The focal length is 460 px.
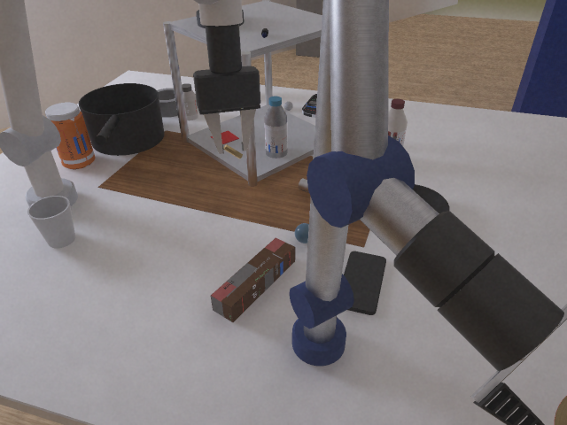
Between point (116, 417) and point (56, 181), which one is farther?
point (56, 181)

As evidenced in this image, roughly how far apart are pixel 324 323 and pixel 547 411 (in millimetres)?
326

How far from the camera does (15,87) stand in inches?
32.38

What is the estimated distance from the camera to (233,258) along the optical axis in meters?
0.88

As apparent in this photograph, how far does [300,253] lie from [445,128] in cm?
66.0

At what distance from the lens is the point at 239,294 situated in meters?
0.76

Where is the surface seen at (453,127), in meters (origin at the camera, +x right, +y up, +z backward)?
(0.477, 0.238, -1.293)

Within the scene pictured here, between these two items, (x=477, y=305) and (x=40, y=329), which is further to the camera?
(x=40, y=329)

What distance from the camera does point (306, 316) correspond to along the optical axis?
63.5 centimetres

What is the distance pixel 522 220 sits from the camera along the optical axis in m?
0.96

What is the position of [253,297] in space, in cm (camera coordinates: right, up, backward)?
(-5.1, -14.6, -78.6)

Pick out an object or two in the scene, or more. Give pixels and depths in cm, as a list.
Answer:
- cup (55,226): 86.8 cm
- phone (365,281): 81.8 cm
- jar (71,135): 108.1 cm
- bottle (275,129): 109.5 cm

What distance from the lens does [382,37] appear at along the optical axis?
1.190 ft

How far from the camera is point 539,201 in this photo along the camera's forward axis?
1015 millimetres

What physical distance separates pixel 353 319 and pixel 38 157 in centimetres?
69.6

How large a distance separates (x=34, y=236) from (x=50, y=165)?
0.15 m

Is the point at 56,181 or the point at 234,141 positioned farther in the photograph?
the point at 234,141

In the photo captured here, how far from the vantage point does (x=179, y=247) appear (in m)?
0.91
